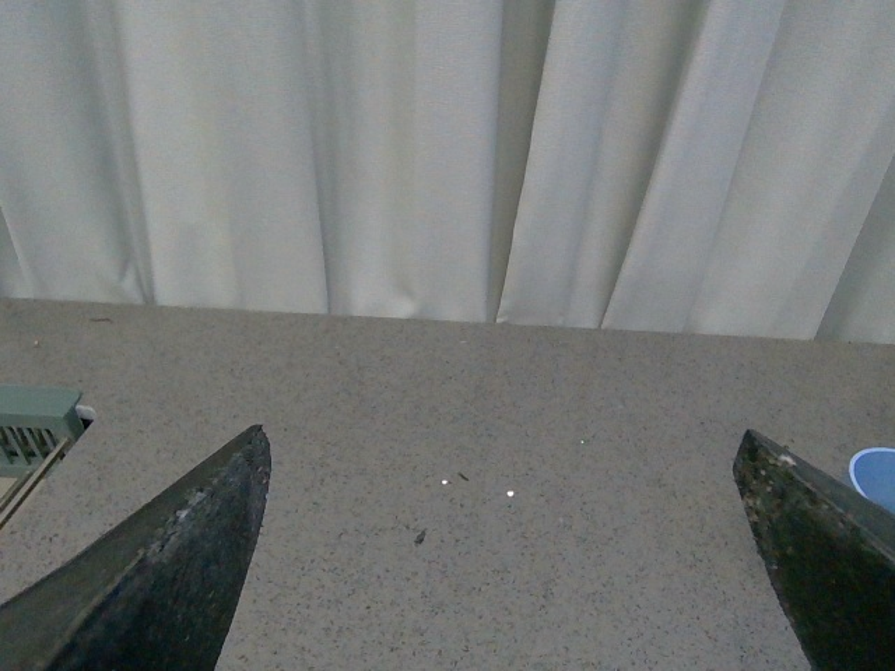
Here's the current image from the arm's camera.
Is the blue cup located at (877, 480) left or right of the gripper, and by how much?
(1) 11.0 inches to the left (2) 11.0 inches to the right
2
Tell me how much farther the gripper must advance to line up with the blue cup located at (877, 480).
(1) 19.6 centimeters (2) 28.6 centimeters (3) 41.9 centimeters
1
